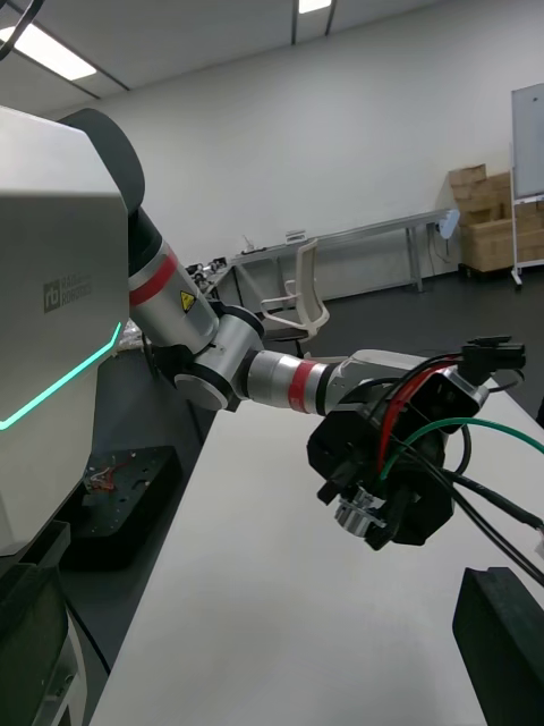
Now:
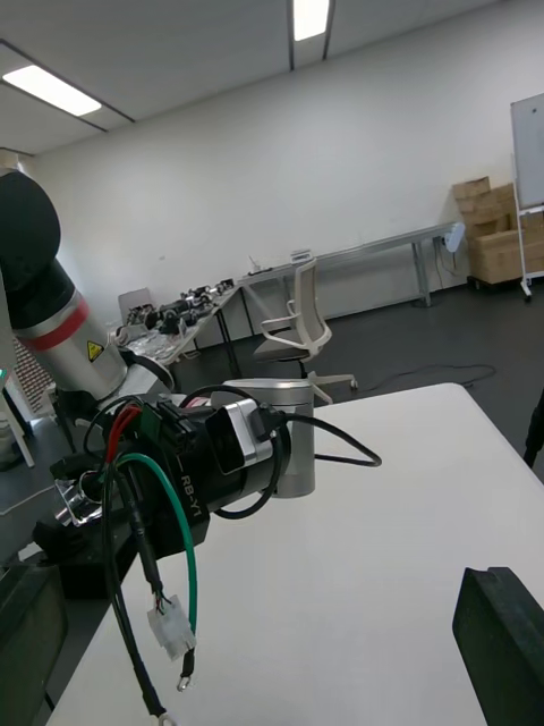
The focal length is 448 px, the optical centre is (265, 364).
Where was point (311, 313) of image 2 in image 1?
[310, 294]
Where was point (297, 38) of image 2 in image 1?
[301, 10]
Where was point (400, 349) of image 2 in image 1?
[393, 333]
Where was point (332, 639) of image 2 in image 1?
[388, 599]
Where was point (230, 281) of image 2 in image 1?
[223, 260]
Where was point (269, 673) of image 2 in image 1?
[330, 631]
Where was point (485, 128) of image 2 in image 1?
[484, 115]
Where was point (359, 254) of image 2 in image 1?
[354, 237]
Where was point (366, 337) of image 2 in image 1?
[359, 320]
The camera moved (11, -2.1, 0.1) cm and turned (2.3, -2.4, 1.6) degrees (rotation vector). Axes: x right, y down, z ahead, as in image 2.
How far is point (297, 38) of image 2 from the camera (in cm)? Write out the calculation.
Same point in image 1: (301, 10)
Lens distortion: too large to triangulate
Depth by eye ≈ 373.5 cm
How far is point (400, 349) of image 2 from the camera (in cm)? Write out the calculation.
Same point in image 1: (393, 333)
Lens distortion: small
With the camera's turn undone = (393, 333) rotated by (-2.3, 2.4, -1.6) degrees = (413, 347)
Shift in x = 413 - 400 = 13 px
Pixels from centre = 413 - 265 = 148 px
Depth = (focal length × move right - pixels from centre × move ahead) / shift = (448 × 11 - 148 × 0.1) / 13 = (4928 - 14.8) / 13 = 4913.2 / 13 = 377.9 cm
